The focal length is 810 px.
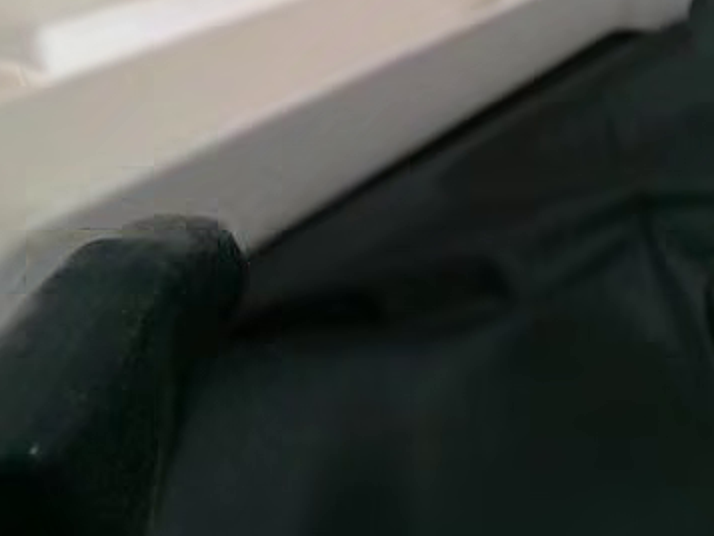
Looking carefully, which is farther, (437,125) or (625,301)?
(437,125)

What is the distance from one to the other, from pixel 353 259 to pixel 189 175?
4.4 cm

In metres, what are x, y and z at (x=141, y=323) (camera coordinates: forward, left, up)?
(0.072, 0.019, -0.005)

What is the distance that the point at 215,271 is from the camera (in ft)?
0.307

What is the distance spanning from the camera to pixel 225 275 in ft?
0.319

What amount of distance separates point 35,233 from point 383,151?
113 millimetres

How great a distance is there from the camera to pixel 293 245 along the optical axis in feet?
0.679

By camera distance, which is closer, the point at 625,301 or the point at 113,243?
the point at 113,243

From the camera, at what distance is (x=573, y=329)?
17.4 centimetres

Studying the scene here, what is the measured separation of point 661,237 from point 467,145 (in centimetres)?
6.4

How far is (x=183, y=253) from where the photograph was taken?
0.086 m

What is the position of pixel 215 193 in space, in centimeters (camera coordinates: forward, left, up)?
(19.0, 3.3, 1.8)

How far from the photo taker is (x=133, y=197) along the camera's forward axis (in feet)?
0.560

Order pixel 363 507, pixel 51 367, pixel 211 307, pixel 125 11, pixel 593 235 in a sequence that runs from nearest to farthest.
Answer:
pixel 51 367 < pixel 211 307 < pixel 363 507 < pixel 593 235 < pixel 125 11

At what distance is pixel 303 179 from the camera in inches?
8.41

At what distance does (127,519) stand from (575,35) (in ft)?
0.944

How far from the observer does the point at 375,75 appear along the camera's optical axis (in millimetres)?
222

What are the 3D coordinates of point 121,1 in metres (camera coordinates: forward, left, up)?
(0.342, 0.101, 0.114)

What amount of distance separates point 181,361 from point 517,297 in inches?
4.50

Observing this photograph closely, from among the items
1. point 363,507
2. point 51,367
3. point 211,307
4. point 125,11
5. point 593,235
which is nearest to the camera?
point 51,367

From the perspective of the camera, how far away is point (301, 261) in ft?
0.656

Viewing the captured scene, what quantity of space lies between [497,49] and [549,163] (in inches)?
2.40

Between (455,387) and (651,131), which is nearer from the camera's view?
(455,387)
